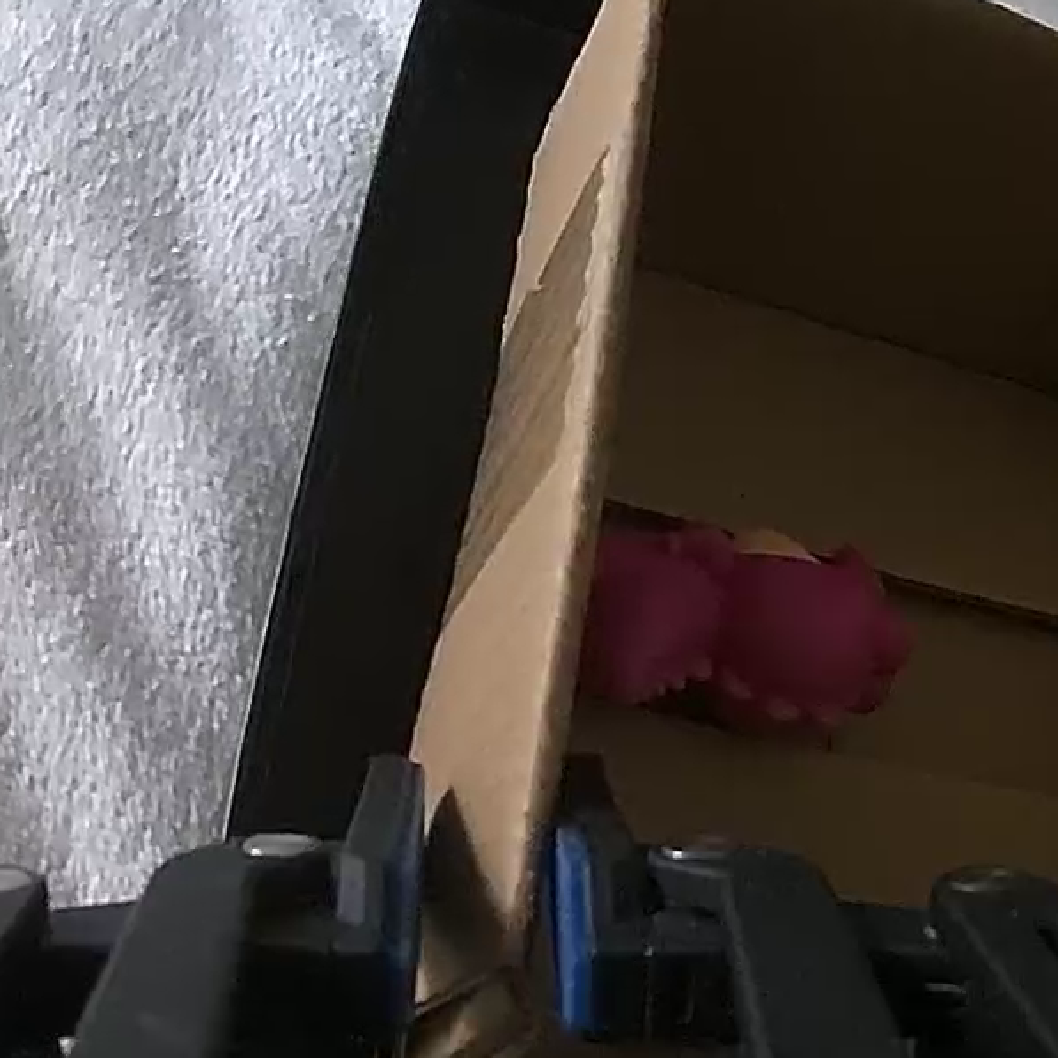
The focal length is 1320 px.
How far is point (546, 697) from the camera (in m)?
0.136
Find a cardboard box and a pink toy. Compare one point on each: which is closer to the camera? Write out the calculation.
Cardboard box: at (885, 268), depth: about 27.9 cm
Pink toy: at (777, 637), depth: about 22.7 cm
Compare the depths: 22.7 < 27.9
Closer to the camera: pink toy
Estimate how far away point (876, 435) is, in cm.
28.2
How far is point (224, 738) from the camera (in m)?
0.243
